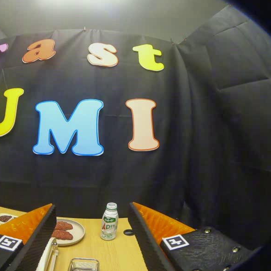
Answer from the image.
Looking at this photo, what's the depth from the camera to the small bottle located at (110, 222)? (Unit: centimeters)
I'd say 43.1 centimeters.
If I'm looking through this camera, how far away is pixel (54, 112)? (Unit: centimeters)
64.3 centimeters, roughly.
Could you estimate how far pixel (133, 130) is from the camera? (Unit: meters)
It's 0.748 meters away.
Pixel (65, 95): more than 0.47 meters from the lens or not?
yes
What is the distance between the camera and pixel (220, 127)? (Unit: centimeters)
70.1 centimeters.
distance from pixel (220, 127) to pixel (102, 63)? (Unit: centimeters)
Estimated: 74.4 centimeters.
